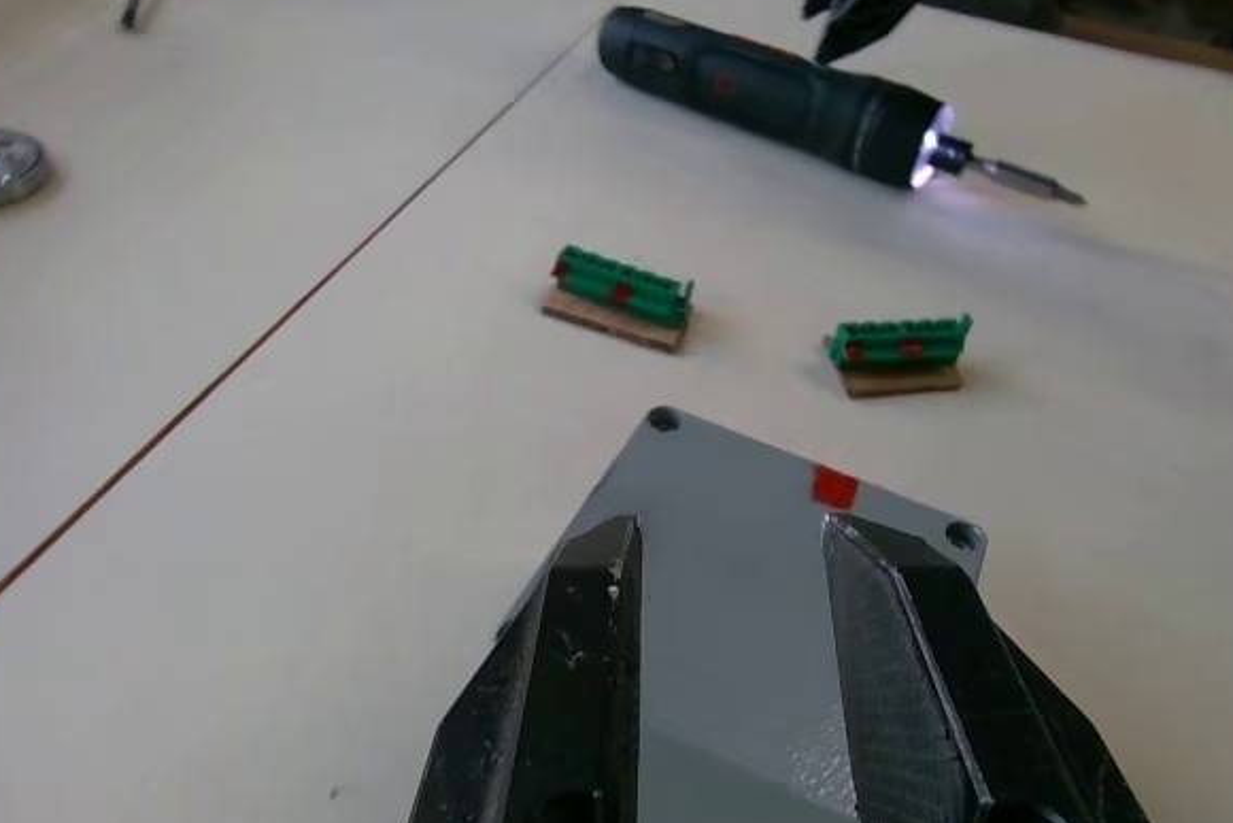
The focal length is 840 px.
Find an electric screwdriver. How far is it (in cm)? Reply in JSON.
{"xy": [885, 130], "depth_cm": 36.2}
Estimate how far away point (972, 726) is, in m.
0.063
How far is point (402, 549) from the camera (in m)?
0.219
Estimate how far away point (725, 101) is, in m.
0.387
